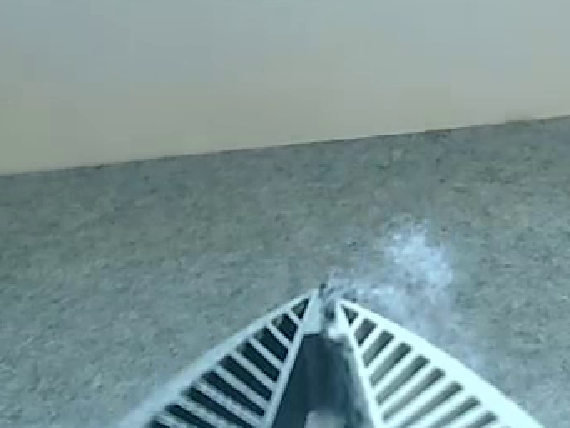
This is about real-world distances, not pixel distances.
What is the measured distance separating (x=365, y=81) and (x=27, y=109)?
0.249 meters

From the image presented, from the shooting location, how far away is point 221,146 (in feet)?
1.839

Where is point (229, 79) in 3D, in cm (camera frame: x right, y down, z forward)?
(-3.8, -9.3, 52.7)

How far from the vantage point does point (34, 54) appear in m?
0.543

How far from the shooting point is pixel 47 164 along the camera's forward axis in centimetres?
59.8

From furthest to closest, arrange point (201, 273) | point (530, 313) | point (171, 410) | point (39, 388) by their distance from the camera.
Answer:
point (201, 273), point (39, 388), point (530, 313), point (171, 410)

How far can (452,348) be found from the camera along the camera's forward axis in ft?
1.160

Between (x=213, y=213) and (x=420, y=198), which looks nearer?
(x=420, y=198)

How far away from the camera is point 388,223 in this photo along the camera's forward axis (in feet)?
1.458

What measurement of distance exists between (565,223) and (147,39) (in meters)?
0.300

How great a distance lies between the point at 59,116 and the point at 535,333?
0.381 metres

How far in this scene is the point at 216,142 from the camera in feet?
1.836

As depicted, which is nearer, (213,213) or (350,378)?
(350,378)

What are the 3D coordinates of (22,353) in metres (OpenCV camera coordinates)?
(-0.139, 0.074, 0.427)

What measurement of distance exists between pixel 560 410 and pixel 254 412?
0.810 feet

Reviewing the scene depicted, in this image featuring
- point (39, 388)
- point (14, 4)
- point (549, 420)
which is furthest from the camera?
point (14, 4)

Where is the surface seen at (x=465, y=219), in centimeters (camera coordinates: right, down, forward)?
(10.5, 0.4, 43.1)

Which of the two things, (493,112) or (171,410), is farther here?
(493,112)

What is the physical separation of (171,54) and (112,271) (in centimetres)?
15.6

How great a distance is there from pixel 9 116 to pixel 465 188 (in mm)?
340

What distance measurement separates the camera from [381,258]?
1.375ft

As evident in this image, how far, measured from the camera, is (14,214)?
0.551 m

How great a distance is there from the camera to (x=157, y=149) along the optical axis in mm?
572
